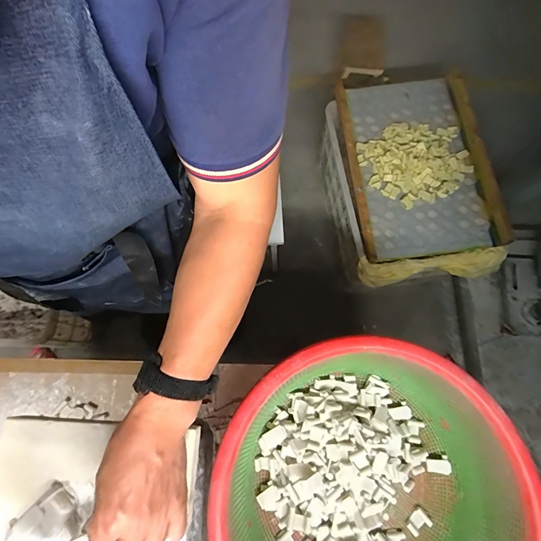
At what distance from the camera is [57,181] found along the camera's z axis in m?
0.214

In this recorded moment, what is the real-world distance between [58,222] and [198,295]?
125mm

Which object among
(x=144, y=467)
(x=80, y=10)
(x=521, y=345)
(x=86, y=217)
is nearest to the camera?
(x=80, y=10)

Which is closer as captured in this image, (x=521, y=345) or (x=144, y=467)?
(x=144, y=467)

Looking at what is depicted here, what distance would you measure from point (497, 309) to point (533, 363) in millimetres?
199

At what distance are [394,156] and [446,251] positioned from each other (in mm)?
330

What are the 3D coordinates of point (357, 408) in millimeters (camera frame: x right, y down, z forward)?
(152, 240, 577)

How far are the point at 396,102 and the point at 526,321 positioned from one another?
87.6 cm

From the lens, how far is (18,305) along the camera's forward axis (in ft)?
3.867

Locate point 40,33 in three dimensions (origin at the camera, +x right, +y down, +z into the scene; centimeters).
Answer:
(-10.2, -10.5, 14.7)

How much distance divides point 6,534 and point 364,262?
0.878 m

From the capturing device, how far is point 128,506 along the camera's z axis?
0.278m

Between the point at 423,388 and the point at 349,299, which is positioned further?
the point at 349,299

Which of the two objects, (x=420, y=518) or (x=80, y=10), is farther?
(x=420, y=518)

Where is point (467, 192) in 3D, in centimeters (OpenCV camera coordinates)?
(59.4, -23.4, 99.6)

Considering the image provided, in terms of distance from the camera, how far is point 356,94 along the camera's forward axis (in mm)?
1184

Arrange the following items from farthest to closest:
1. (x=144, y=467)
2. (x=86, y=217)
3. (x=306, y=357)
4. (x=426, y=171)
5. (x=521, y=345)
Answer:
(x=521, y=345) → (x=426, y=171) → (x=306, y=357) → (x=144, y=467) → (x=86, y=217)

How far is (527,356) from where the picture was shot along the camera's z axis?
110.0 cm

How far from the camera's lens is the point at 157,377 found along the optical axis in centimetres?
30.2

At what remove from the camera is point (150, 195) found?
24.2 centimetres

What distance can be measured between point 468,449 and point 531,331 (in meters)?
0.824

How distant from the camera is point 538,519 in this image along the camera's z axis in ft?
1.401

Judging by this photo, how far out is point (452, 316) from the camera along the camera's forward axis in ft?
3.986
